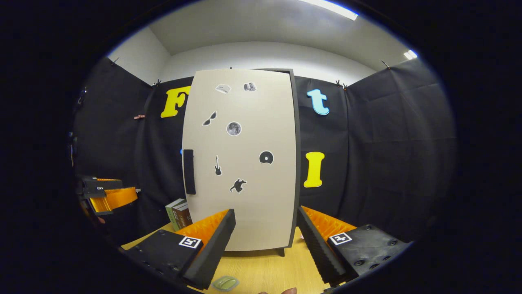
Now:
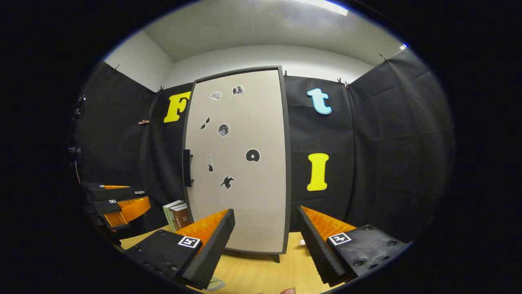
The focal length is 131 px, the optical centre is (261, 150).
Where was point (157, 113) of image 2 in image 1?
[154, 108]
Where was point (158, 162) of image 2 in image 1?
[156, 163]
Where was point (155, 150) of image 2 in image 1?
[153, 148]
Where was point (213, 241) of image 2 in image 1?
on the gripper
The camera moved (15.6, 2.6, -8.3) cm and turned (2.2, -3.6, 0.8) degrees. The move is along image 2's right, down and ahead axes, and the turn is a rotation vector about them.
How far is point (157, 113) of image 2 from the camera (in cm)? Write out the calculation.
Match in image 1: (154, 108)
Lens distortion: too large to triangulate
Depth ~ 84.9 cm
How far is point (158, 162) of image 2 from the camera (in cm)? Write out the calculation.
Match in image 1: (156, 163)
Lens distortion: too large to triangulate
Depth ~ 81.3 cm
